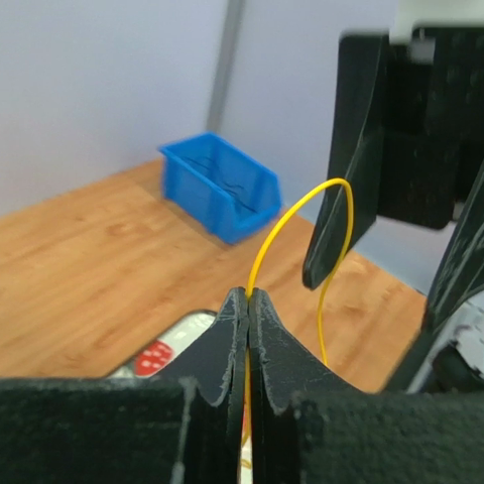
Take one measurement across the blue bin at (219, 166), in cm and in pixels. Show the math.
True size ~ 18.1 cm
Edges: (194, 217), (238, 150)
Apparent size = sqrt((238 - 194)**2 + (217 - 150)**2) = 80 px
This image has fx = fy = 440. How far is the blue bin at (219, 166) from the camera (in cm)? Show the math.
Depth = focal length * true size / apparent size = 440 * 18.1 / 80 = 99.6 cm
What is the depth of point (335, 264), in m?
0.206
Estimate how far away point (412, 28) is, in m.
0.206
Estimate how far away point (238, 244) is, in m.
0.893
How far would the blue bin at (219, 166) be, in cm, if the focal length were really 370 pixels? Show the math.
Depth = focal length * true size / apparent size = 370 * 18.1 / 80 = 83.7 cm
